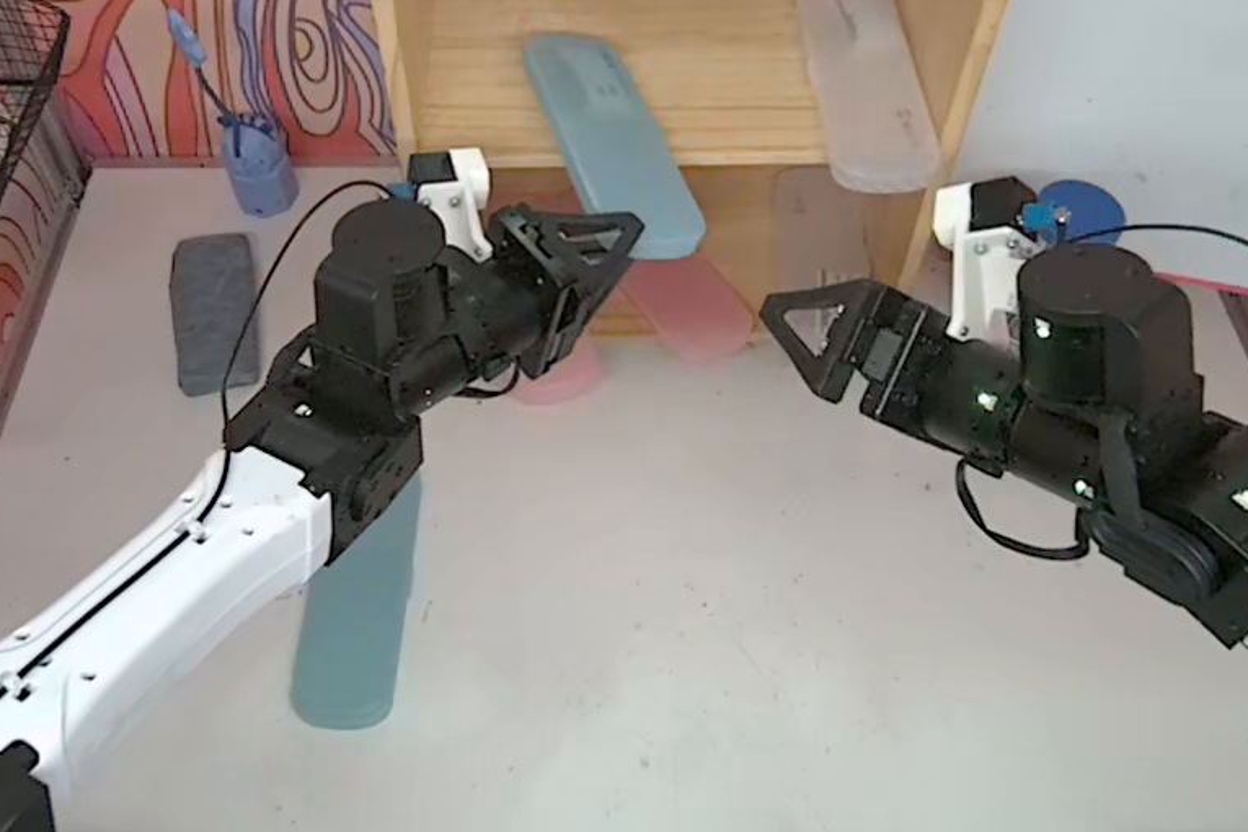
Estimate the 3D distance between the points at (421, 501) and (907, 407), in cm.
49.2
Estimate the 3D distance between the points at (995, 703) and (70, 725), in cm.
67.4
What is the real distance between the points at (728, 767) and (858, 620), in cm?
15.6
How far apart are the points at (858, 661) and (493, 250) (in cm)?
45.1
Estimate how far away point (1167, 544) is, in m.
0.499
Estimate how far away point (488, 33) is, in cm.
93.5
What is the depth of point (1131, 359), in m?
0.503
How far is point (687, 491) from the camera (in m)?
0.996
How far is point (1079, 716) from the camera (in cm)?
87.1
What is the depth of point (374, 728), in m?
0.876
